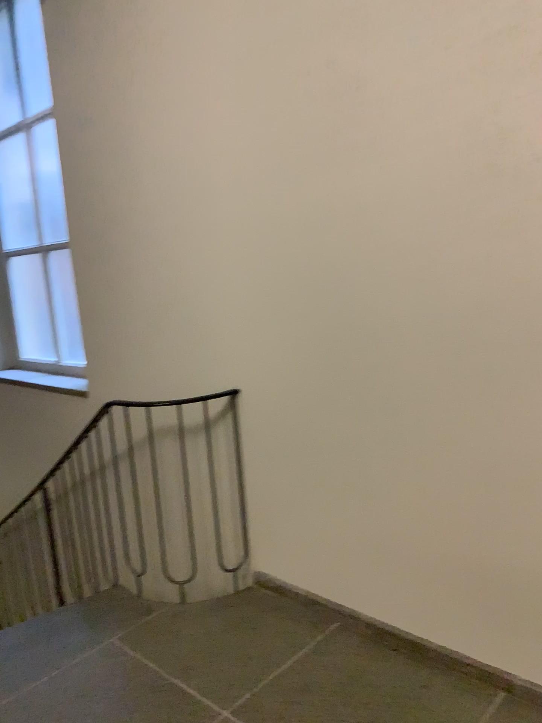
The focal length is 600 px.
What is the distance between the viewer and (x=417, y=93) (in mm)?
1859

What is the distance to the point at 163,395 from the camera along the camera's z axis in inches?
121

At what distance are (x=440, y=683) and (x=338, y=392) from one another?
105 cm

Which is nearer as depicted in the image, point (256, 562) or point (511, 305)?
point (511, 305)

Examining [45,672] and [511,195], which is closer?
[511,195]

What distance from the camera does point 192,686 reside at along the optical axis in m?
2.10

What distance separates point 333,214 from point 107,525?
2405mm

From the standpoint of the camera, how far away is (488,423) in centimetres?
188

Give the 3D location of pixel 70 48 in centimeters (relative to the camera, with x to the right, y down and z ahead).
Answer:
(-105, -161, 317)

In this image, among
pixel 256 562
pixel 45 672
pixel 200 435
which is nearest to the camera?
pixel 45 672

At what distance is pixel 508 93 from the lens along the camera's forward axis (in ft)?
5.47

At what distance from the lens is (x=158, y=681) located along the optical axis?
214cm

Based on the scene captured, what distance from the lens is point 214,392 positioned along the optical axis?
2.77 metres

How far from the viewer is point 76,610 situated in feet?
8.63

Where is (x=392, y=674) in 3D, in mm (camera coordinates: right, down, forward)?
(425, 1114, 2078)

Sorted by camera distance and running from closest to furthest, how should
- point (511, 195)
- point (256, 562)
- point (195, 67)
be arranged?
1. point (511, 195)
2. point (195, 67)
3. point (256, 562)

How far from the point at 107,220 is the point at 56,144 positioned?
66cm

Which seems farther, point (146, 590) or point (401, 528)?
point (146, 590)

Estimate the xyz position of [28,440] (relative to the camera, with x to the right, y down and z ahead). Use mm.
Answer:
(-1745, 628, 4328)

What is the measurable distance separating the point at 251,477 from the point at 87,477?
4.48 ft

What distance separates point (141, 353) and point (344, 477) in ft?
4.45

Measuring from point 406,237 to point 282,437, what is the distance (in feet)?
3.31

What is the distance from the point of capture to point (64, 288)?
4250mm
